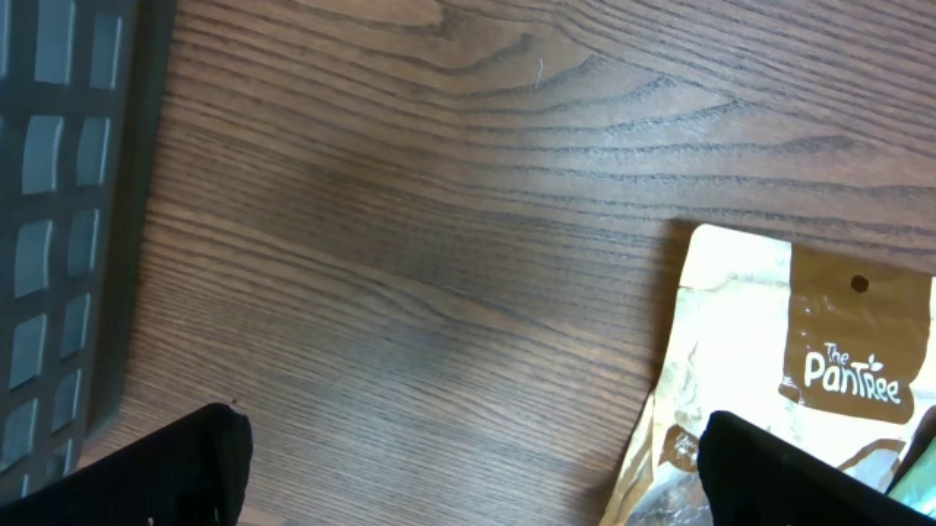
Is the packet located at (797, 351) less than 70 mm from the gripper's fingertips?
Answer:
Nope.
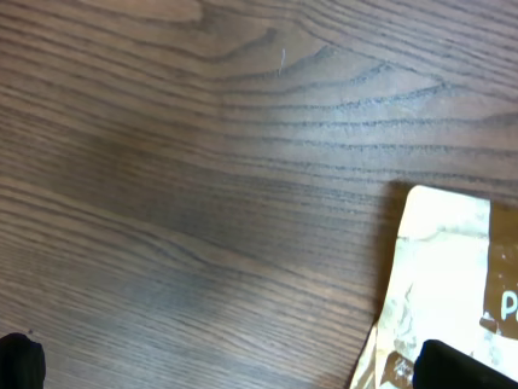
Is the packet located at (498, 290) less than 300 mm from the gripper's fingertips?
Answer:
Yep.
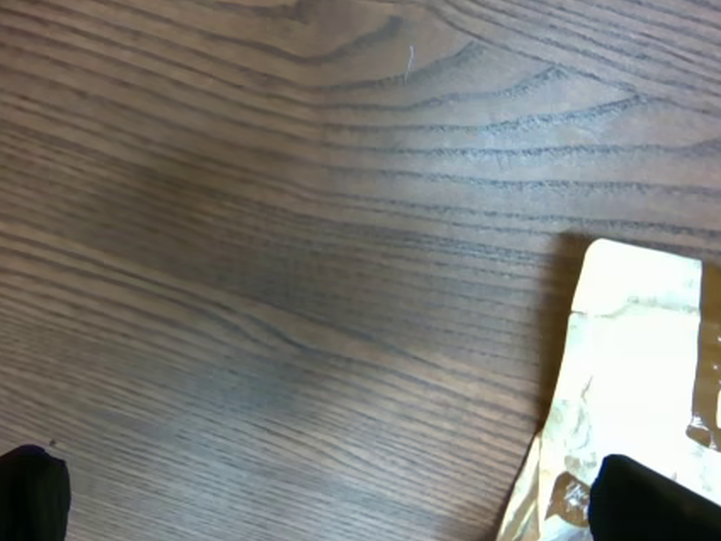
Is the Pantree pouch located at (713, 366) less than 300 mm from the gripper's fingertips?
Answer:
Yep.
